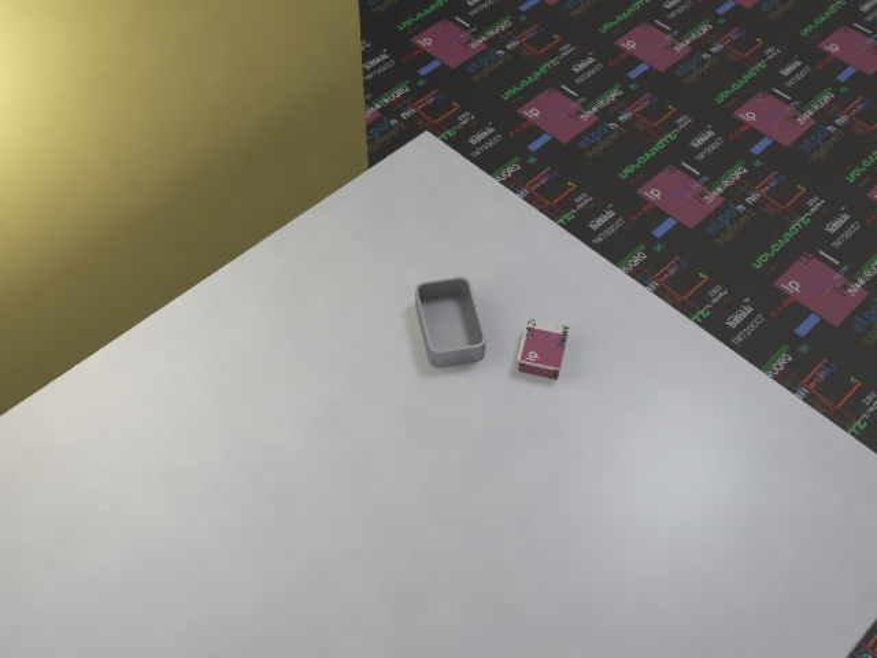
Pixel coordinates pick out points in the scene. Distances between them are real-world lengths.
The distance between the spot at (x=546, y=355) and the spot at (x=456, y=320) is 12.1 cm.
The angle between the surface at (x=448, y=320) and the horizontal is 0°.
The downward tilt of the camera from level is 54°.
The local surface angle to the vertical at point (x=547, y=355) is 90°.
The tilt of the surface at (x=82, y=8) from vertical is 0°.
